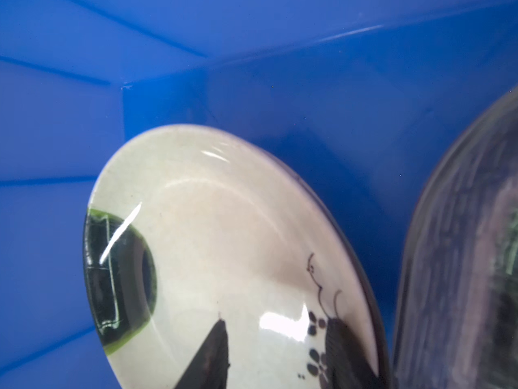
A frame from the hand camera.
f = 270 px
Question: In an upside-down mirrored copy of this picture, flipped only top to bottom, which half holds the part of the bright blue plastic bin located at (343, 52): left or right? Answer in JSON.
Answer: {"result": "right"}

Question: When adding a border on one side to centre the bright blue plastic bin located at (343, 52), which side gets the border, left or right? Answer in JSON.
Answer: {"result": "right"}

